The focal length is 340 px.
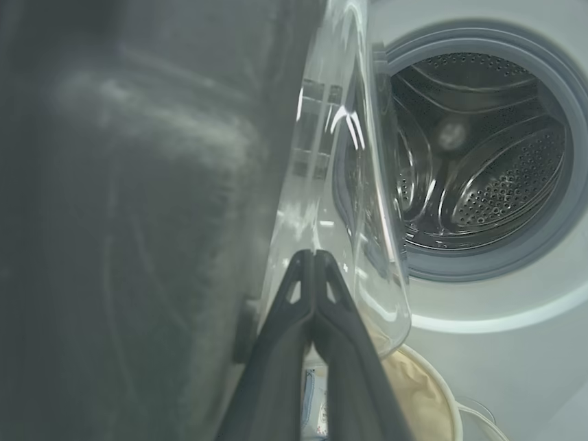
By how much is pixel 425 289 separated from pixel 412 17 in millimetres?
370

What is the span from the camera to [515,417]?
50.6cm

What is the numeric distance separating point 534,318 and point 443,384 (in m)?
0.156

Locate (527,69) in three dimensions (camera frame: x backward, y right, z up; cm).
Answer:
(-34.5, 25.2, 16.4)

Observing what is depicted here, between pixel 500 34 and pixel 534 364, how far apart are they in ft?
1.448

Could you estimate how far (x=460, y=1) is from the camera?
0.348m

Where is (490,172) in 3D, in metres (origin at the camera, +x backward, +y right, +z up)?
(-0.681, 0.410, 0.100)

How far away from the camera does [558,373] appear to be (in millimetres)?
445

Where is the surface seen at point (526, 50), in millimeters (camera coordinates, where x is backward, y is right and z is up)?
(-339, 247, 182)

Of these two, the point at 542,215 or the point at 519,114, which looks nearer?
the point at 542,215

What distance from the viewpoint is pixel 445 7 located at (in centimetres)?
35.6

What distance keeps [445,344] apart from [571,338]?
0.167 m

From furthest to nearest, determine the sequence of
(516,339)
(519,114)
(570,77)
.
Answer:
(519,114)
(516,339)
(570,77)

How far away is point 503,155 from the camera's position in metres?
0.660

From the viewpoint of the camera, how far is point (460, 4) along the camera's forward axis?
0.349 meters

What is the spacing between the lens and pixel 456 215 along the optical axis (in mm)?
748

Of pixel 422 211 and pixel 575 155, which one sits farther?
pixel 422 211

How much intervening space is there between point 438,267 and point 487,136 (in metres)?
0.351

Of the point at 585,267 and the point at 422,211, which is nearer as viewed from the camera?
the point at 585,267

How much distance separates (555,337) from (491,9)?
419 millimetres

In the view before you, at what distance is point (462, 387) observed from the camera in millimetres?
525

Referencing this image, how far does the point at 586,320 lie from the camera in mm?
400

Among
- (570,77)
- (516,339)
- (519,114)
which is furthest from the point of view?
(519,114)
